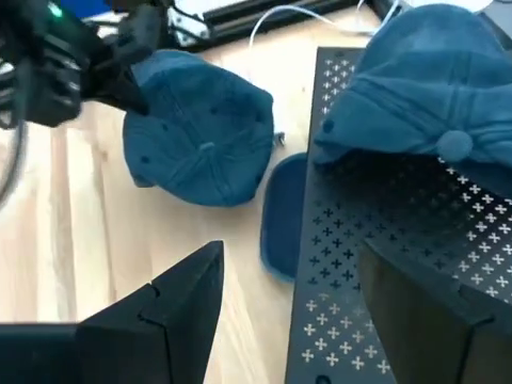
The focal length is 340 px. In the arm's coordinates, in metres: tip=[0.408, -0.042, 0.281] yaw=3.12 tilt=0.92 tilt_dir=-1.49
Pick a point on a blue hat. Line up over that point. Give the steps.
Blue hat: pixel (198, 144)
Where the gripper would land: (301, 331)
Gap right in the image ≈ -0.099 m
Gap up in the image ≈ 0.205 m
Image right, in the arm's axes = (cos(yaw), sin(yaw)) = (cos(3.12), sin(3.12)) = (-1.000, 0.022)
Image up, in the arm's axes = (-sin(yaw), cos(yaw)) = (-0.022, -1.000)
Move = gap right × image right + gap up × image up = -0.099 × (-1.000, 0.022) + 0.205 × (-0.022, -1.000) = (0.094, -0.207) m
Goal = tip + move = (0.408, -0.042) + (0.094, -0.207) = (0.502, -0.249) m
Length of the move = √(0.094² + (-0.207)²) = 0.227 m
Lined up already (within 0.02 m)? 0.227 ≥ 0.02, so no
